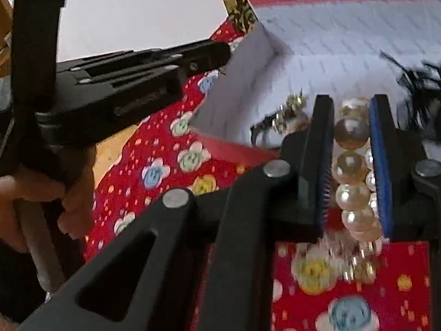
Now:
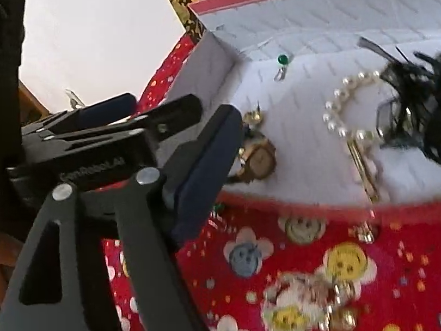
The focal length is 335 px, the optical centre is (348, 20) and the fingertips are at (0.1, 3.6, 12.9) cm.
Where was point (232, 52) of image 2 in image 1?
[277, 44]
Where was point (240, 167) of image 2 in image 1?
[282, 139]
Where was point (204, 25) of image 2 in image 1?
[257, 17]
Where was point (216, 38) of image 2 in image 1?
[266, 30]
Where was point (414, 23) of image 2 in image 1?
out of view
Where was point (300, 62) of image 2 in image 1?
[339, 59]
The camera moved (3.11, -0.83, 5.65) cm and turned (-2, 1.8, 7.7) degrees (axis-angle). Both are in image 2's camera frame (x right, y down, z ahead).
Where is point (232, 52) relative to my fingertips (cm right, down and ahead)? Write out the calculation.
Match in image 1: (277, 44)
Lens distortion: too large to triangulate
Estimated depth ≈ 36.0 cm
Right of the camera ≈ -13.1 cm
Down from the camera ≈ 3.6 cm
From the fingertips = (right, down, depth) - fingertips = (-13.1, 3.6, 36.0) - (0.1, 3.6, 12.9) = (-13.2, 0.0, 23.1) cm
Between the fingers? no
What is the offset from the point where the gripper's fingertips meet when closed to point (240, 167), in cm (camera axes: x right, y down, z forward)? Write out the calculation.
Match in image 1: (282, 139)
Lens distortion: too large to triangulate
Estimated depth ≈ 24.2 cm
Right of the camera ≈ -8.8 cm
Down from the camera ≈ 11.9 cm
From the fingertips = (right, down, depth) - fingertips = (-8.8, 11.9, 24.2) - (0.1, 3.6, 12.9) = (-8.9, 8.3, 11.3) cm
Between the fingers? no
